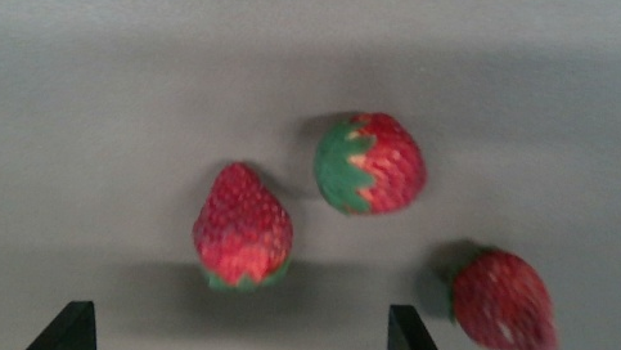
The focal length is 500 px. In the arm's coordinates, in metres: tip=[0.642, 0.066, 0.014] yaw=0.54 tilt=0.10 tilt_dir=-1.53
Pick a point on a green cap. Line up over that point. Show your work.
Green cap: at (340, 169)
Where the gripper would land: (250, 293)
Offset right in the picture ~ 0.029 m
Offset up in the picture ~ 0.054 m
Picture right, in the arm's axes = (cos(yaw), sin(yaw)) = (cos(0.54), sin(0.54)) = (0.858, 0.514)
Picture up, in the arm's axes = (-sin(yaw), cos(yaw)) = (-0.514, 0.858)
Move = offset right * picture right + offset up * picture up = 0.029 * (0.858, 0.514) + 0.054 * (-0.514, 0.858) = (-0.003, 0.061) m
Target = tip + move = (0.642, 0.066) + (-0.003, 0.061) = (0.639, 0.127) m
Length of the move = sqrt((-0.003)**2 + 0.061**2) = 0.061 m
Already lined up (within 0.02 m)? 0.061 >= 0.02, so no
